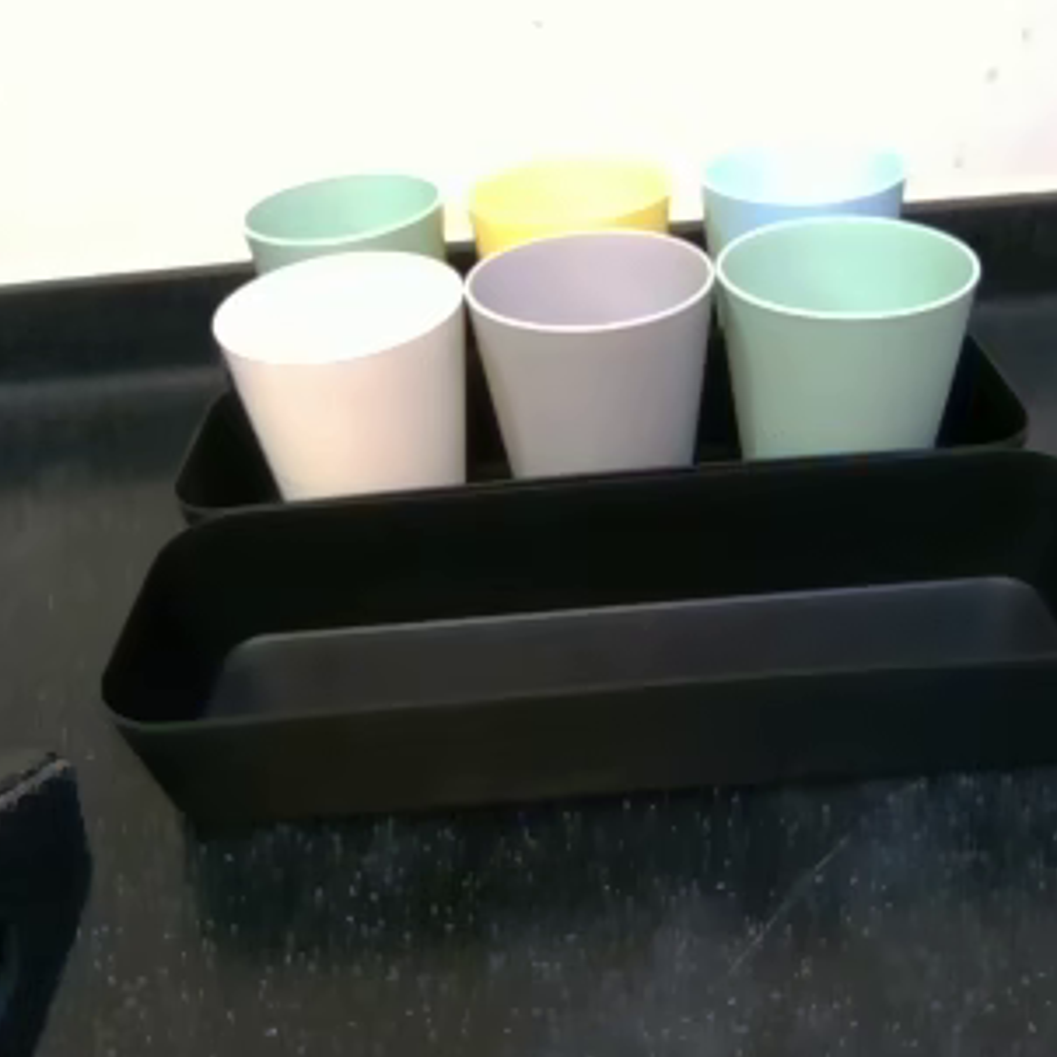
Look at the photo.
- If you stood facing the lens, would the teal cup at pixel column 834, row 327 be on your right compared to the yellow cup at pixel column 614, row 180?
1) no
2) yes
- 1
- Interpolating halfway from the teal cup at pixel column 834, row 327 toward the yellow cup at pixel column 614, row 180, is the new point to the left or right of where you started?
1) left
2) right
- 1
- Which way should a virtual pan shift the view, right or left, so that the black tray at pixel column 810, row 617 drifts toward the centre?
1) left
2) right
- 2
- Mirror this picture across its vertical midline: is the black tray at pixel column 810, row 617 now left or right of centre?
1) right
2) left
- 2
